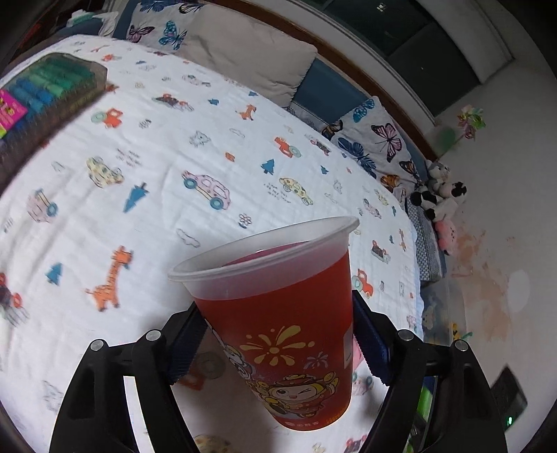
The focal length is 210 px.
Tell me how far into the scene the surface at x=338, y=398 sits, measured from the camera. (Unit: cm) Digits only. Answer: 8.5
Check: the surface at x=276, y=155 nearer than 67 centimeters to camera? Answer yes or no. Answer: yes
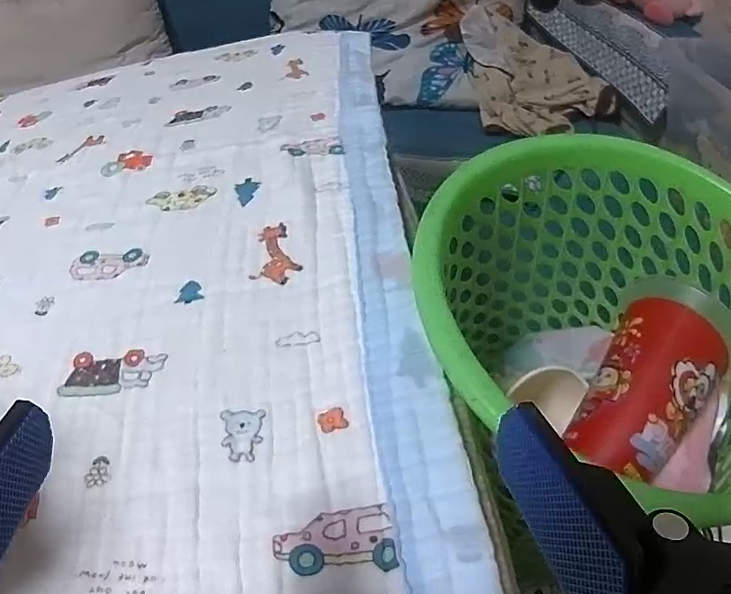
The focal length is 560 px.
Tell me how far into the scene the surface at x=481, y=116 sits, measured from the camera. (Unit: cm) Digits only. Answer: 100.5
Check: the surface at x=206, y=324 nearer than 19 centimeters to camera? Answer yes or no. Answer: no
